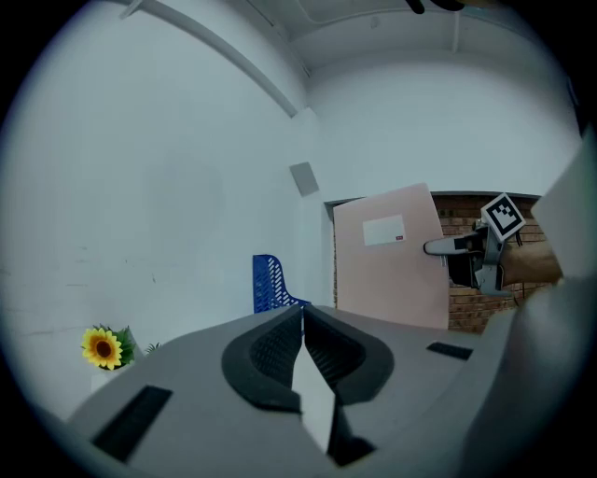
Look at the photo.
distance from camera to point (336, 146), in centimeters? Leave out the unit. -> 92.3
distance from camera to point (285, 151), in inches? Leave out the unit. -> 33.7
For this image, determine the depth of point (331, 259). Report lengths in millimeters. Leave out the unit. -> 1059
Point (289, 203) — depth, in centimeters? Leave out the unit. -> 87.8
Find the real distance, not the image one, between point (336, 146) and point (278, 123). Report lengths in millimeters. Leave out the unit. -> 444
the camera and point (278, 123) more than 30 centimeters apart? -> yes
